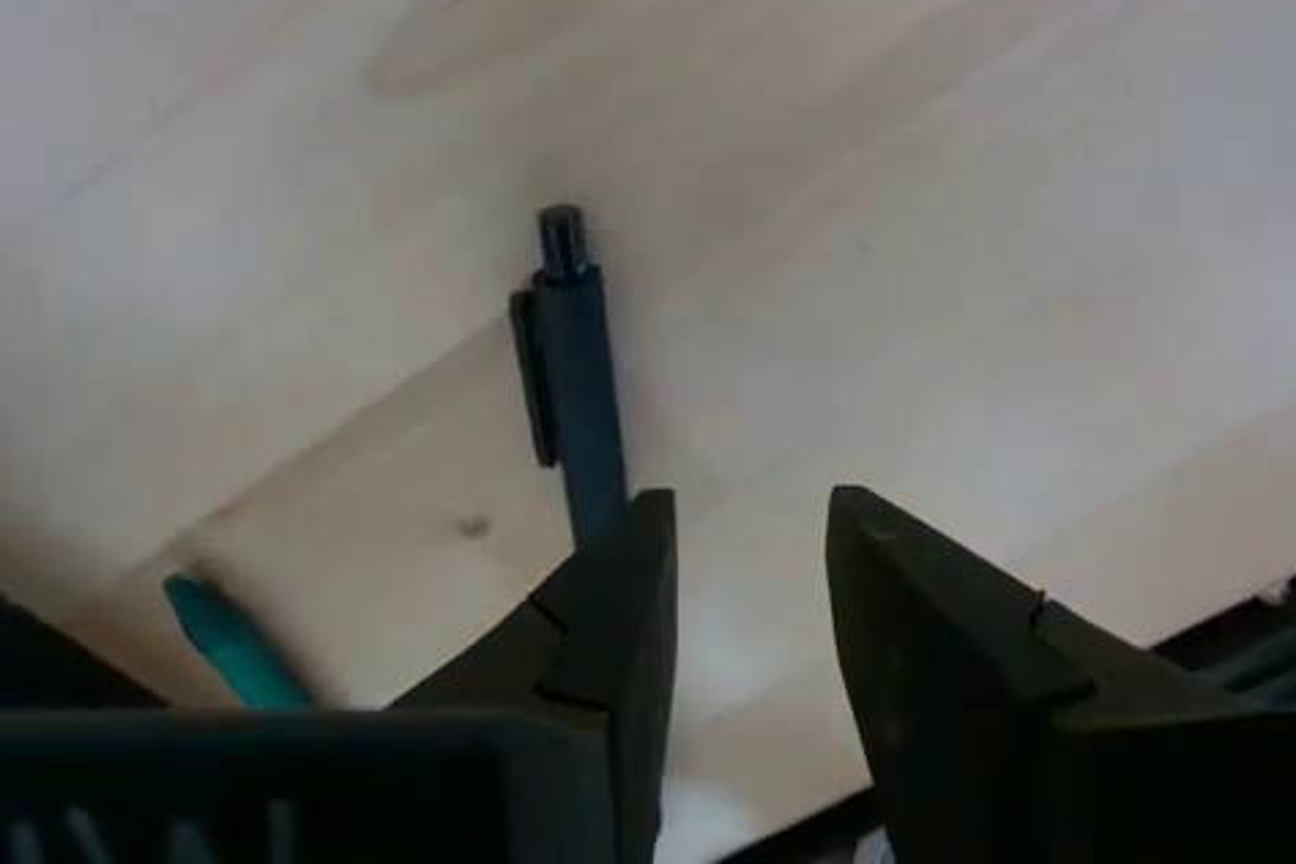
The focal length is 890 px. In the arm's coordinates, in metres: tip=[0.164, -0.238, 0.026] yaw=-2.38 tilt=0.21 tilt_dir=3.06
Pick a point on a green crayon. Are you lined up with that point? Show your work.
Green crayon: at (233, 646)
Going straight down, the gripper lands at: (694, 387)
Gap right in the image ≈ -0.080 m
Gap up in the image ≈ -0.044 m
Image right, in the arm's axes = (cos(yaw), sin(yaw)) = (cos(-2.38), sin(-2.38)) = (-0.724, -0.690)
Image up, in the arm's axes = (-sin(yaw), cos(yaw)) = (0.690, -0.724)
Move = gap right × image right + gap up × image up = -0.080 × (-0.724, -0.690) + (-0.044) × (0.690, -0.724) = (0.028, 0.087) m
Goal = tip + move = (0.164, -0.238) + (0.028, 0.087) = (0.192, -0.151) m
Distance to move = √(0.028² + 0.087²) = 0.091 m
Lined up (within 0.02 m)? 0.091 ≥ 0.02, so no
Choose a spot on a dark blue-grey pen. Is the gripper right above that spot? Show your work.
Dark blue-grey pen: at (570, 373)
Going straight down, the gripper lands at: (694, 387)
Gap right in the image ≈ -0.020 m
Gap up in the image ≈ 0.007 m
Image right, in the arm's axes = (cos(yaw), sin(yaw)) = (cos(-2.38), sin(-2.38)) = (-0.724, -0.690)
Image up, in the arm's axes = (-sin(yaw), cos(yaw)) = (0.690, -0.724)
Move = gap right × image right + gap up × image up = -0.020 × (-0.724, -0.690) + 0.007 × (0.690, -0.724) = (0.019, 0.009) m
Goal = tip + move = (0.164, -0.238) + (0.019, 0.009) = (0.183, -0.229) m
Distance to move = √(0.019² + 0.009²) = 0.021 m
Lined up (within 0.02 m)? 0.021 ≥ 0.02, so no
